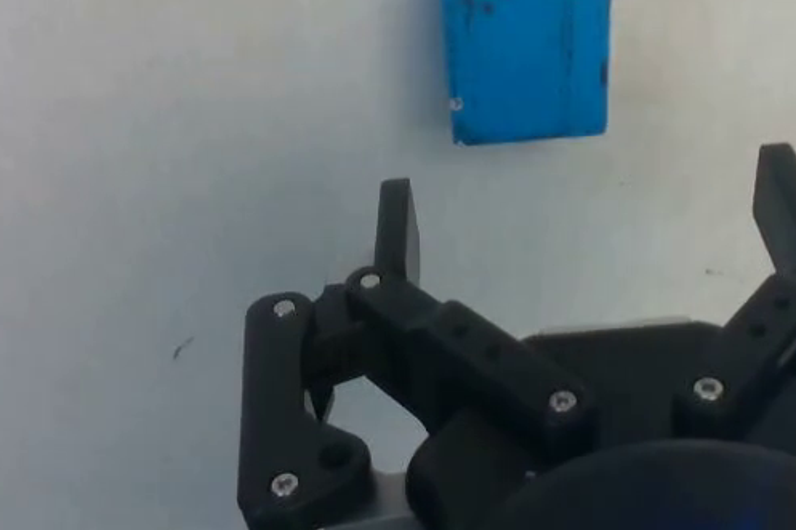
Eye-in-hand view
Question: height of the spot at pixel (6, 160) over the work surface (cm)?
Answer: It's 0.0 cm up.

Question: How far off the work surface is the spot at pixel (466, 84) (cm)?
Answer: Its height is 5.0 cm.

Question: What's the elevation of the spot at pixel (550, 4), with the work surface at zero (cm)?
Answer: Its height is 5.0 cm.

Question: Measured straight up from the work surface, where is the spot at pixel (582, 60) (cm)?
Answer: Its height is 5.1 cm.

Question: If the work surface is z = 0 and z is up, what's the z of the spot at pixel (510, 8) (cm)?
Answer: It's 5.0 cm up.

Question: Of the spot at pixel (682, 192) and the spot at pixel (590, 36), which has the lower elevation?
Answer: The spot at pixel (682, 192) is lower.

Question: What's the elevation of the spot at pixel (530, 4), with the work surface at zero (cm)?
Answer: Its height is 5.0 cm.

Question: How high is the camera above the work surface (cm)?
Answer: It's 32.6 cm up.

